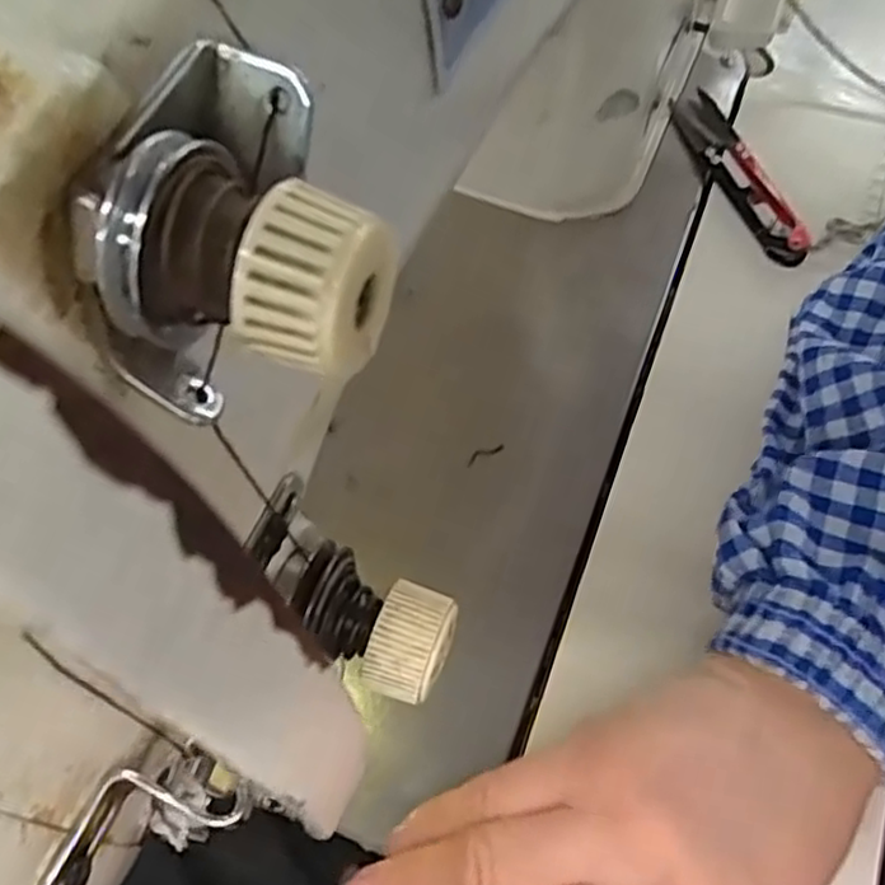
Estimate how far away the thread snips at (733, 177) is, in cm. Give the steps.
Edges: (679, 98), (800, 265)
Actual size ≈ 9.1 cm
Size in pixels = sqrt((800 - 679)^2 + (265 - 98)^2) = 206 px
Focal length ≈ 850 px
Depth = focal length * actual size / size in pixels = 850 * 9.1 / 206 = 37.5 cm
